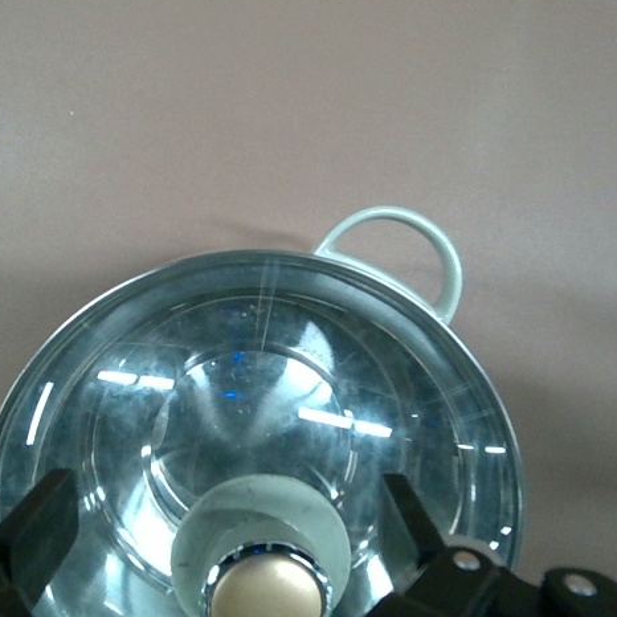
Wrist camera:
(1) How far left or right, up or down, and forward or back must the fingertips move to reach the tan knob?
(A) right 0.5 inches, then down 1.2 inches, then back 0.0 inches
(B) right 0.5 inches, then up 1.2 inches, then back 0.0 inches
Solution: (A)
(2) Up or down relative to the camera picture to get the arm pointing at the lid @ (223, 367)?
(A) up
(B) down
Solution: (A)
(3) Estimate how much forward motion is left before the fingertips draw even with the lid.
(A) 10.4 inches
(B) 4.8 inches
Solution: (B)
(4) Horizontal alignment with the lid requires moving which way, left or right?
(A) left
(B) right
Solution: (A)
